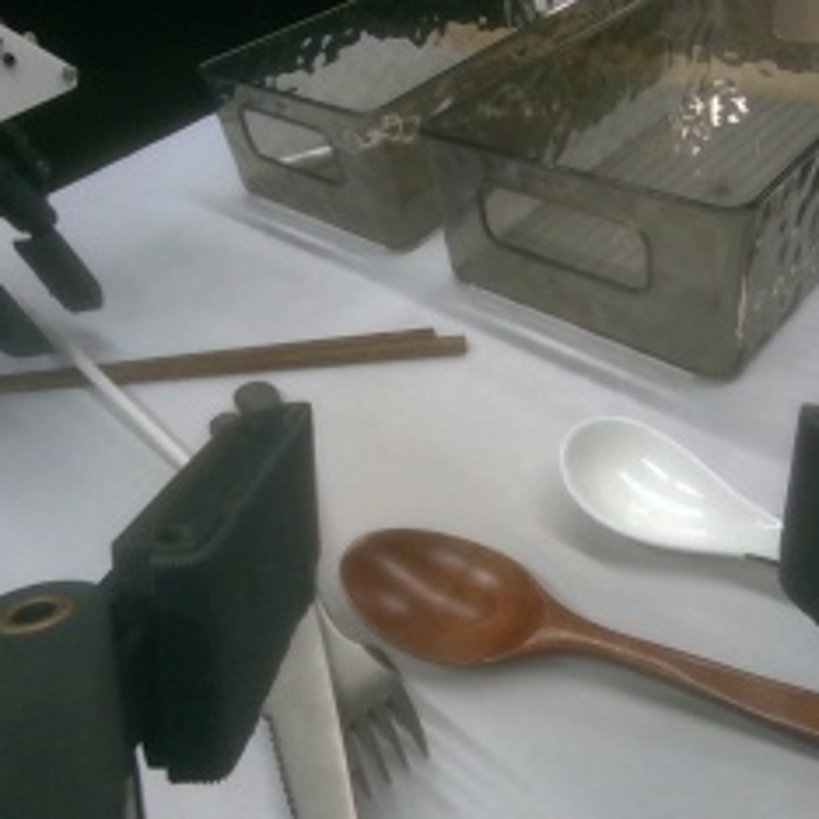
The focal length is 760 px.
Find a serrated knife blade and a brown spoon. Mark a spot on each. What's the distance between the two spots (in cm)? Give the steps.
Serrated knife blade: pixel (299, 712), depth ≈ 20.4 cm
Brown spoon: pixel (442, 596), depth ≈ 22.2 cm
Difference in the image plane ≈ 4.6 cm
Depth difference = 22.2 − 20.4 = 1.8 cm
Straight-line distance = √(difference in the image plane² + depth difference²) = √(4.6² + 1.8²) = 4.9 cm
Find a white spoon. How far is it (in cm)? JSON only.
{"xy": [645, 488], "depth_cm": 24.8}
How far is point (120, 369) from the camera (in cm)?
36.0
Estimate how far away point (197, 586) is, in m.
0.066
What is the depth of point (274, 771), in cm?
21.2
